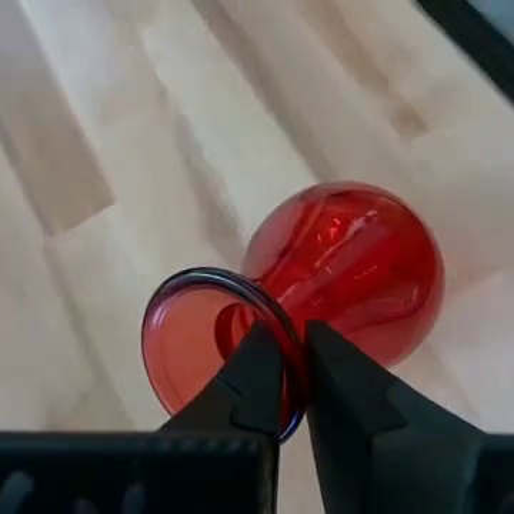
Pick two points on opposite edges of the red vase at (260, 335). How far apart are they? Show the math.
Real span ≈ 9.1 cm
Opposite edges: (162, 400), (424, 227)
Span in the image = √((424 - 162)² + (400 - 227)²) = 314 px
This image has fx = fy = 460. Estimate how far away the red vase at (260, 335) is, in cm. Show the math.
Distance = focal length × real span / span in the image = 460 × 9.1 / 314 = 13.3 cm
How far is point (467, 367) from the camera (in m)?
0.184
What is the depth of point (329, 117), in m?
0.230
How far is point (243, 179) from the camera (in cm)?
22.6
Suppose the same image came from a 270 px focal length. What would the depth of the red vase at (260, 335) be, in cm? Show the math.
Distance = focal length × real span / span in the image = 270 × 9.1 / 314 = 7.8 cm
